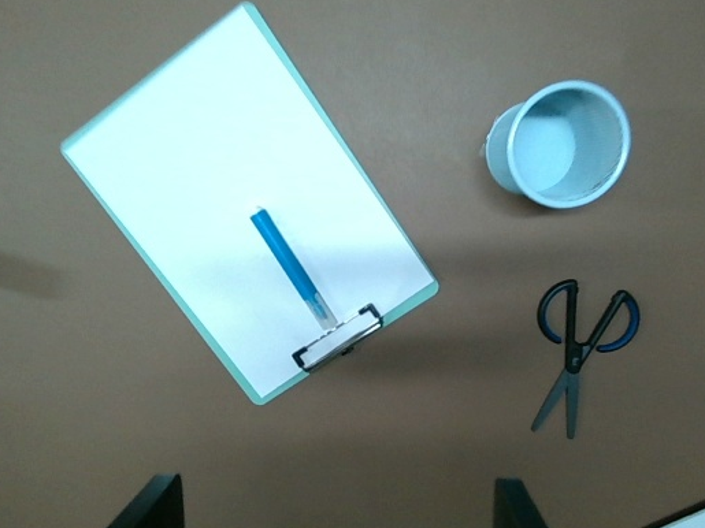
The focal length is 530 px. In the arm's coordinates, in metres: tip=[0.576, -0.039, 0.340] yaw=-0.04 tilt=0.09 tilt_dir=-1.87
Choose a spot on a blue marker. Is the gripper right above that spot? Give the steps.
Blue marker: at (285, 256)
Spot straight below the gripper: (371, 287)
Gap right in the image ≈ -0.078 m
Gap up in the image ≈ 0.032 m
Image right, in the arm's axes = (cos(yaw), sin(yaw)) = (cos(-0.04), sin(-0.04)) = (0.999, -0.040)
Image up, in the arm's axes = (-sin(yaw), cos(yaw)) = (0.040, 0.999)
Move = gap right · image right + gap up · image up = -0.078 · (0.999, -0.040) + 0.032 · (0.040, 0.999) = (-0.077, 0.035) m
Goal = tip + move = (0.576, -0.039) + (-0.077, 0.035) = (0.499, -0.004) m
Length of the move = √((-0.077)² + 0.035²) = 0.085 m
Lined up (within 0.02 m)? 0.085 ≥ 0.02, so no
